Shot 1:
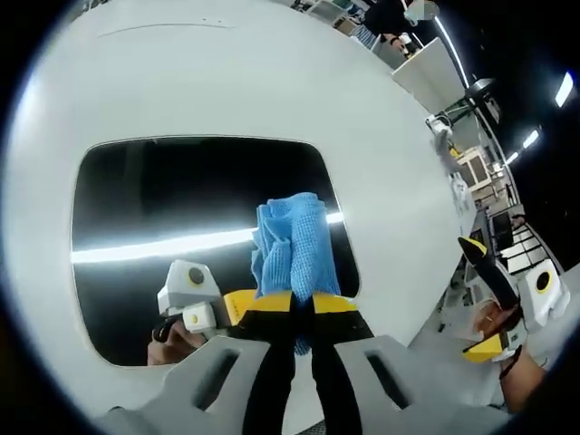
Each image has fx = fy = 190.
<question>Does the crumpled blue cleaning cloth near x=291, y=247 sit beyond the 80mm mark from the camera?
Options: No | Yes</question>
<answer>Yes</answer>
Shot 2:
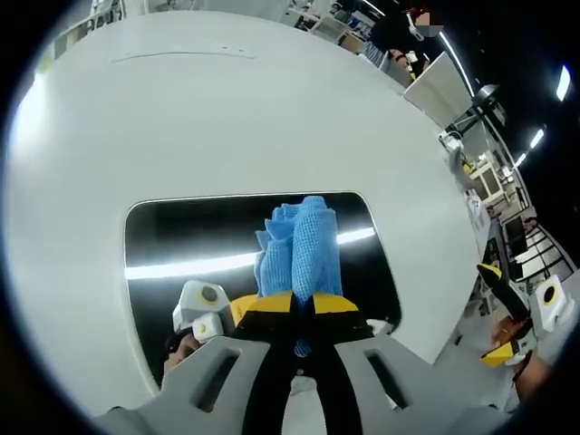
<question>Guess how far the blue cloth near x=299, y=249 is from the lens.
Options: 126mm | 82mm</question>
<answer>126mm</answer>
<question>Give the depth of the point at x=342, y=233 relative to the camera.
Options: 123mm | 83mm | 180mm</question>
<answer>180mm</answer>
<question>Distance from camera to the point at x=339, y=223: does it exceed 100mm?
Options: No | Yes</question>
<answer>Yes</answer>
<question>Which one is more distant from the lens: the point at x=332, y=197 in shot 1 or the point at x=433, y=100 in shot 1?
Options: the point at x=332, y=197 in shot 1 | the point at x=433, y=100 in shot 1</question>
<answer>the point at x=433, y=100 in shot 1</answer>
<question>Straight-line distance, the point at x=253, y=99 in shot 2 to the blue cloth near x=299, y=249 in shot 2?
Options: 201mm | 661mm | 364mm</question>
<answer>201mm</answer>
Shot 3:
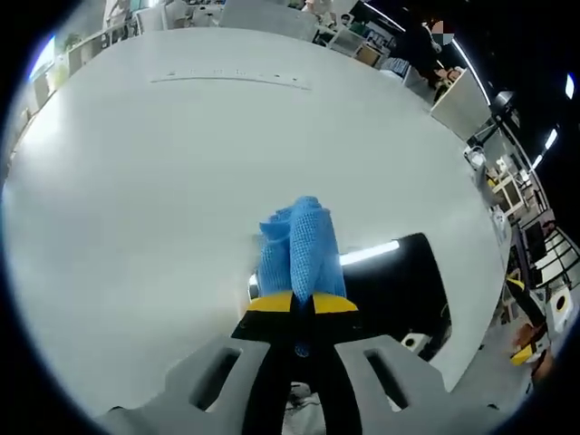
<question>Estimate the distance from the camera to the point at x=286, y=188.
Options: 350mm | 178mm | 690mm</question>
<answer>178mm</answer>
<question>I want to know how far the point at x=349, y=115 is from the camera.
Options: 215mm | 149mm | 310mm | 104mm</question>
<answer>310mm</answer>
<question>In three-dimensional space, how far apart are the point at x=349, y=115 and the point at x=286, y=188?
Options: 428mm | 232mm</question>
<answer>232mm</answer>
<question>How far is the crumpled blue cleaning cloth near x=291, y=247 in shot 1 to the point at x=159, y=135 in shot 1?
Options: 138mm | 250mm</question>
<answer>138mm</answer>
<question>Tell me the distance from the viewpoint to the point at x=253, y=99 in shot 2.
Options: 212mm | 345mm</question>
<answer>212mm</answer>
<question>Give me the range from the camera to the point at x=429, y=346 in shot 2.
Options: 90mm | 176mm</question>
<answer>176mm</answer>
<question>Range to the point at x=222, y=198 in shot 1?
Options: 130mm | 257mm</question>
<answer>130mm</answer>
